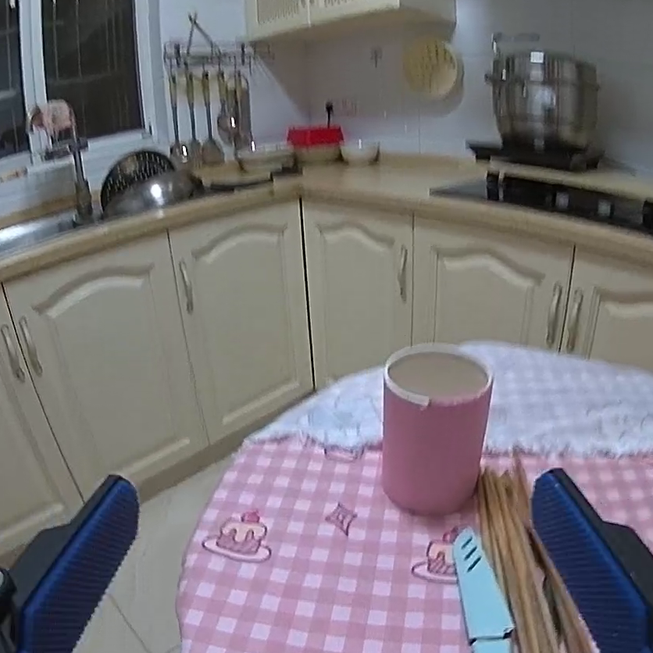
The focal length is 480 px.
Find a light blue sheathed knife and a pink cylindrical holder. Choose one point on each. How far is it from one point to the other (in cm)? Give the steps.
Light blue sheathed knife: at (491, 646), depth ≈ 24.0 cm
Pink cylindrical holder: at (435, 432), depth ≈ 32.6 cm
Offset in the image plane ≈ 12.6 cm
Depth offset = 32.6 - 24.0 = 8.6 cm
Distance = √(offset in the image plane² + depth offset²) = √(12.6² + 8.6²) = 15.3 cm
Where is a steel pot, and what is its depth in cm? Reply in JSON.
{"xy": [544, 98], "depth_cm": 96.4}
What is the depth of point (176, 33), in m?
1.45
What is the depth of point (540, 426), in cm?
44.8
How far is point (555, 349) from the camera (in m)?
0.97
